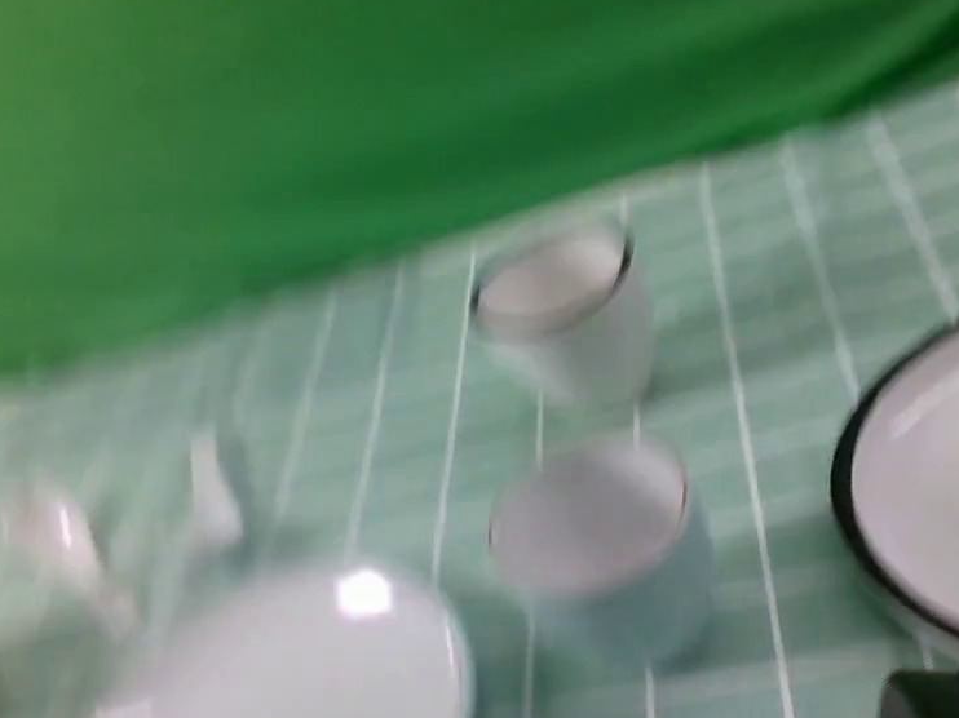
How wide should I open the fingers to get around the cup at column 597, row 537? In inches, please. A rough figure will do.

approx. 3 inches

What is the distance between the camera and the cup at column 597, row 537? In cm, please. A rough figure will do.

approx. 44 centimetres

